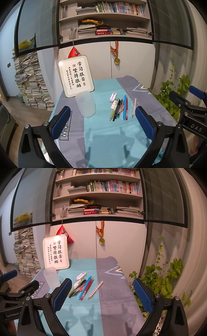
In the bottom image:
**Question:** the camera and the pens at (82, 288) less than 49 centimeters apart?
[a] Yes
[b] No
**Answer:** [a]

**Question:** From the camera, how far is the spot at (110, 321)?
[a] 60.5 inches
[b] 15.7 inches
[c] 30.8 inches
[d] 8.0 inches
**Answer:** [d]

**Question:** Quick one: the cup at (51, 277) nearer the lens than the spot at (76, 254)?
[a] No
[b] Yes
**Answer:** [b]

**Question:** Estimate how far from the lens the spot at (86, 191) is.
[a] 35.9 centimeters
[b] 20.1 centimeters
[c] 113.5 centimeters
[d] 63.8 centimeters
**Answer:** [d]

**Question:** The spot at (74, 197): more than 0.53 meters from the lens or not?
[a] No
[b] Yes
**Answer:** [b]

